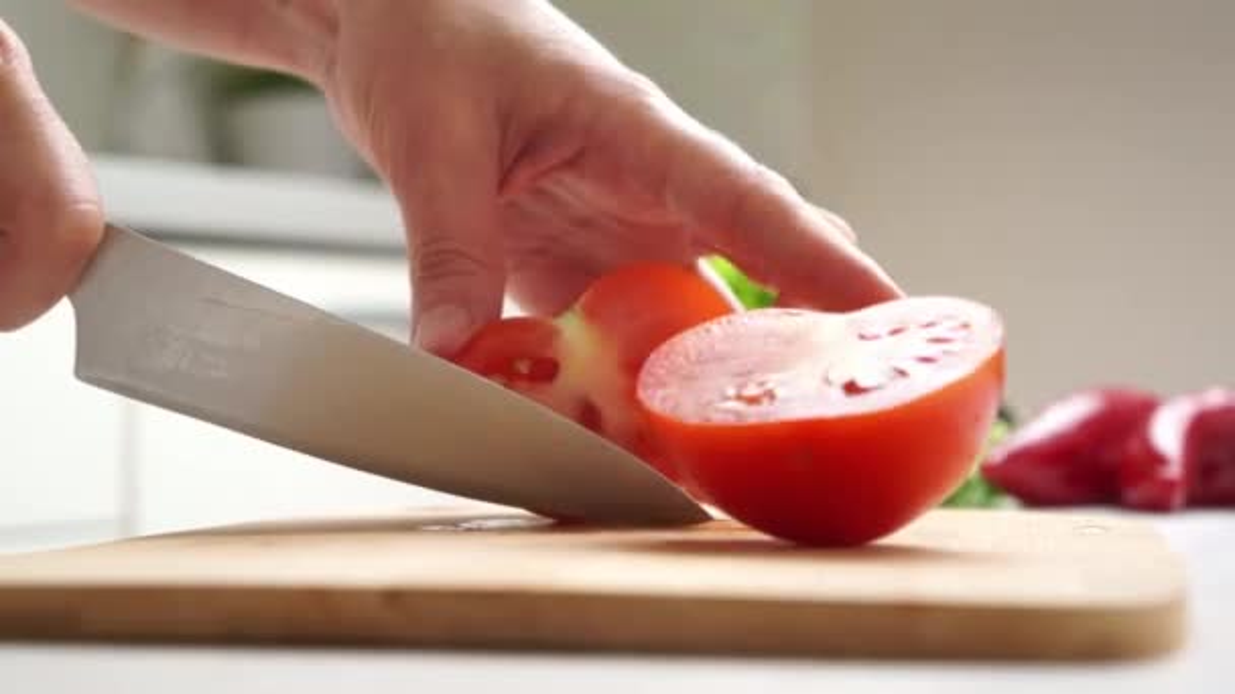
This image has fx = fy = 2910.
1. In the real world, how long is the tomato seen at (829, 412)? Reply in plain English.
Looks like 7.8 centimeters.
2. How far back from the lens is the tomato seen at (829, 412)? Reply in plain English.
64.5 centimeters, roughly.
